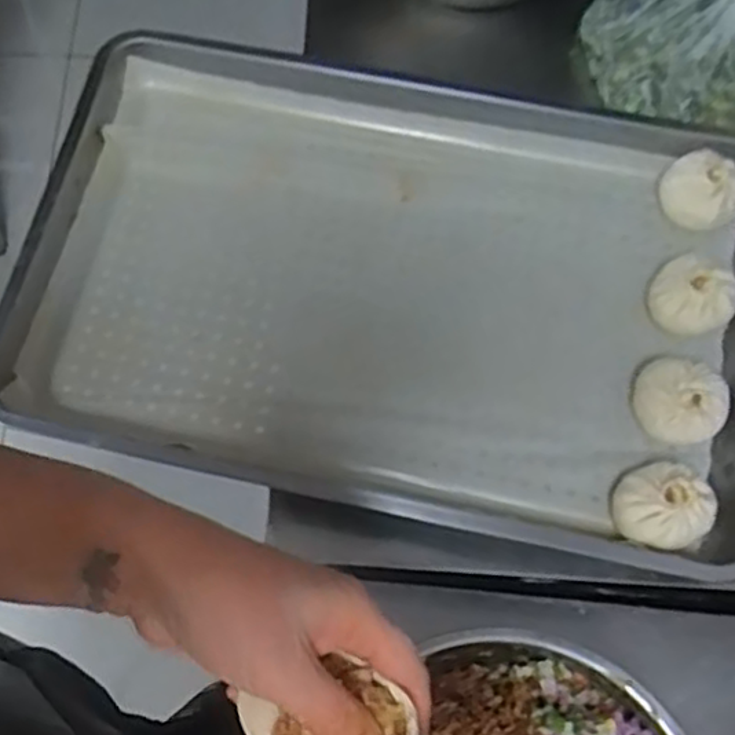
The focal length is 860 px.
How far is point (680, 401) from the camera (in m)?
0.645
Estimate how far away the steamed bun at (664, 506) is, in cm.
62.9
